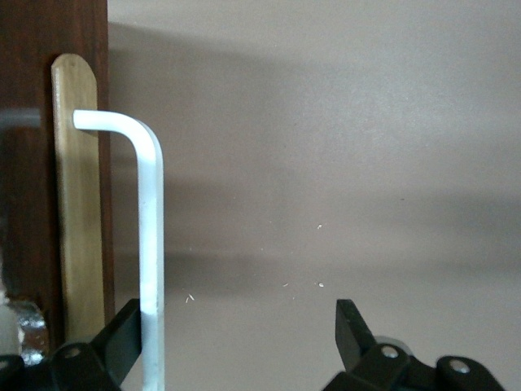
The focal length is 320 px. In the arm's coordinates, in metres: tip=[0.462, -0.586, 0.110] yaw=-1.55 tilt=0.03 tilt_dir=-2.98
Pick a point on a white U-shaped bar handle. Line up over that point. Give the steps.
White U-shaped bar handle: pixel (87, 120)
Where the gripper would land: (251, 252)
Error right in the picture ≈ -0.056 m
Error up in the picture ≈ 0.098 m
Picture right, in the arm's axes = (cos(yaw), sin(yaw)) = (cos(-1.55), sin(-1.55)) = (0.021, -1.000)
Picture up, in the arm's axes = (-sin(yaw), cos(yaw)) = (1.000, 0.021)
Move = error right × picture right + error up × picture up = -0.056 × (0.021, -1.000) + 0.098 × (1.000, 0.021) = (0.097, 0.058) m
Target = tip + move = (0.462, -0.586) + (0.097, 0.058) = (0.559, -0.528) m
Length of the move = √(0.097² + 0.058²) = 0.113 m
Lined up before the move (within 0.02 m)? 0.113 ≥ 0.02, so no
